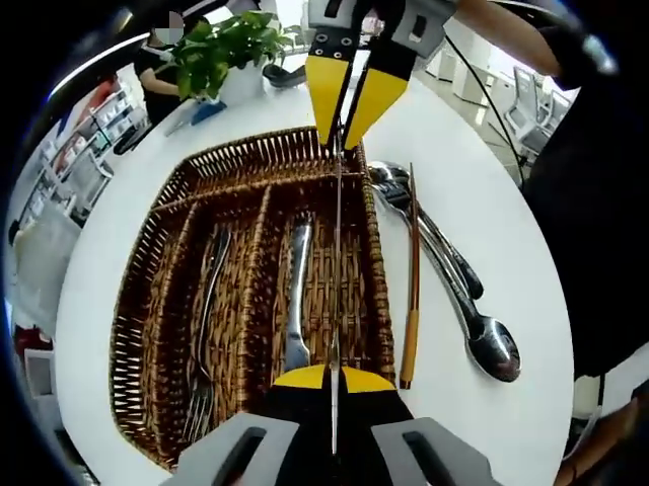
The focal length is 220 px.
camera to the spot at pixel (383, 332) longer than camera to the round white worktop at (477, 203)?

no

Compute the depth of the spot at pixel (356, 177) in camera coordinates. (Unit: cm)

I'd say 16.6 centimeters.

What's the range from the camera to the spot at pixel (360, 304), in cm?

Looks like 16.1 centimeters.

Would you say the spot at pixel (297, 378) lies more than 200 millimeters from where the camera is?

no

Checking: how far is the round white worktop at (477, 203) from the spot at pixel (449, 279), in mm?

119 millimeters or so.

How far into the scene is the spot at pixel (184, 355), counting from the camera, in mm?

The spot at pixel (184, 355) sits about 139 millimeters away.

